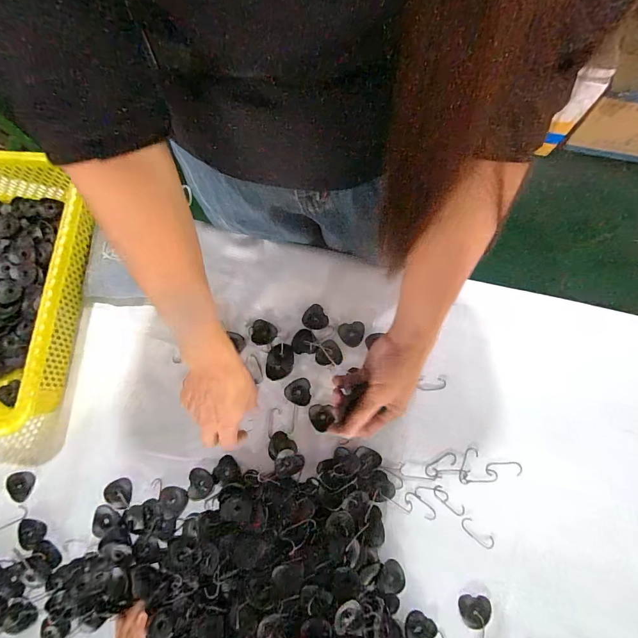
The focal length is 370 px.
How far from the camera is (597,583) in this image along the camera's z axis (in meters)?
0.426

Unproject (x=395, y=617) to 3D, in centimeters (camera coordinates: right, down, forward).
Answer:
(8.9, 34.8, 41.6)

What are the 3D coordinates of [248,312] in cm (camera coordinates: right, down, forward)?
(-9.8, -0.8, 51.6)

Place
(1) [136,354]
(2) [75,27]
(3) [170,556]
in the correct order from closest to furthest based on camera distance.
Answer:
(2) [75,27] < (3) [170,556] < (1) [136,354]

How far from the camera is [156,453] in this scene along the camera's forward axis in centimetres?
47.4

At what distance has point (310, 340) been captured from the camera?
50.1 cm

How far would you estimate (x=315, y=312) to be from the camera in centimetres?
51.0

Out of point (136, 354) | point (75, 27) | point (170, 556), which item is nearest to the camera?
point (75, 27)

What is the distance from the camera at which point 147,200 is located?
0.978ft

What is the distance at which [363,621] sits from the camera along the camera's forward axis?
40.1 centimetres

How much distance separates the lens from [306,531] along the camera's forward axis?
42.9 cm

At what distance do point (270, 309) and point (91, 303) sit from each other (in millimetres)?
257

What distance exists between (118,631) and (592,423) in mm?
629

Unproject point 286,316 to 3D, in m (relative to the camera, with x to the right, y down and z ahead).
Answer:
(-0.045, -0.002, 0.511)

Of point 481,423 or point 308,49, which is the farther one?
point 481,423

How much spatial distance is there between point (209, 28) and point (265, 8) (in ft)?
0.147

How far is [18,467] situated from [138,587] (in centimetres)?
22.1

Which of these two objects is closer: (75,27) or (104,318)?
(75,27)

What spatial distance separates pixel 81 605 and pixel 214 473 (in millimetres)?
204

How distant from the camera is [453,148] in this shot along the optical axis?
27.8 cm

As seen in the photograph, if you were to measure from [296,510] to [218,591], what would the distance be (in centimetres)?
11.7

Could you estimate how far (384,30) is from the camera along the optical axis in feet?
0.891

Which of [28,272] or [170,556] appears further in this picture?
[28,272]
